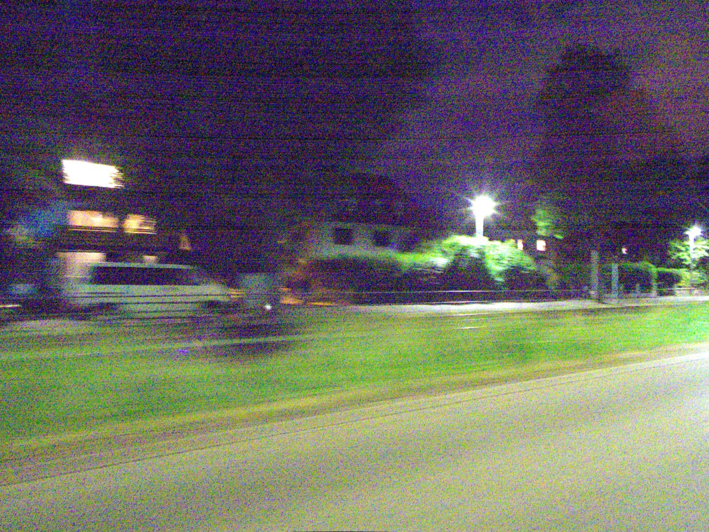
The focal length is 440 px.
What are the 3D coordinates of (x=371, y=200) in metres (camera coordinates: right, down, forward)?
(1.40, -5.43, 37.84)

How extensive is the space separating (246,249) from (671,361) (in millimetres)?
17248

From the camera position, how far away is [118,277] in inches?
492

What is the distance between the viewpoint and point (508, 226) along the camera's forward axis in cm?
4564

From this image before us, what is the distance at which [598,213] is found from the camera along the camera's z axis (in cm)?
2665

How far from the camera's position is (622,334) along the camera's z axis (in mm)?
8649

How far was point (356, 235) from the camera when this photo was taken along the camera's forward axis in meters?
36.0

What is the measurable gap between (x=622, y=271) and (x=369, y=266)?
86.3 feet

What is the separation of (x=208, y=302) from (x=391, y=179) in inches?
1249

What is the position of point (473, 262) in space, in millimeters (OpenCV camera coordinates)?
(7625, -237, 28386)

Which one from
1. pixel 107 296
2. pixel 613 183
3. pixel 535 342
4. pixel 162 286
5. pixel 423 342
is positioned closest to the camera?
pixel 423 342

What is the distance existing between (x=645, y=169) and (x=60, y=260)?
3331 cm

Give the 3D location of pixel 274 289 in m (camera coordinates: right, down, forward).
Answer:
(-2.75, 0.79, 14.98)

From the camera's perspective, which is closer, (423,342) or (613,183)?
(423,342)

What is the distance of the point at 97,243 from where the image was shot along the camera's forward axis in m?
25.5

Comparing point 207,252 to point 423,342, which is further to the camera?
point 207,252

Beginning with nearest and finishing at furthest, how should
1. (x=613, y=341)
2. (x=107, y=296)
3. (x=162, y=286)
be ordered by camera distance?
(x=613, y=341) → (x=107, y=296) → (x=162, y=286)

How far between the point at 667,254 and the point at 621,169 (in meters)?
36.4

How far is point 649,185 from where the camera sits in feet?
86.8

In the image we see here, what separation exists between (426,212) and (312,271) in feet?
56.6

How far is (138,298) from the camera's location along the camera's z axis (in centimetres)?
1266

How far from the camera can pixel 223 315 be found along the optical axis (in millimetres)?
14021

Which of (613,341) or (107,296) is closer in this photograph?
(613,341)
